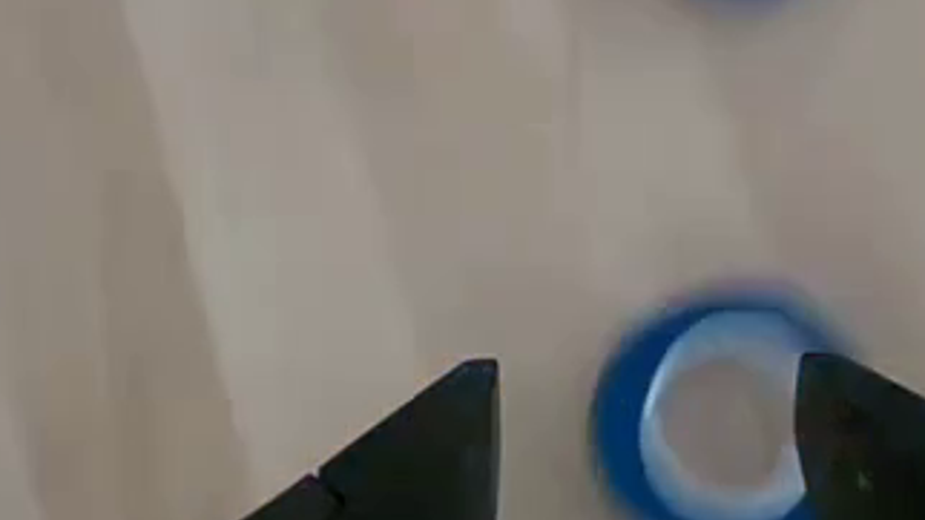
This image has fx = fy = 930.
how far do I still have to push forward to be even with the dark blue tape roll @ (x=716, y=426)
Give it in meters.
0.10m ahead.

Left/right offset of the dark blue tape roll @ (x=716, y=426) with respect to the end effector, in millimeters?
29mm to the right, more or less.

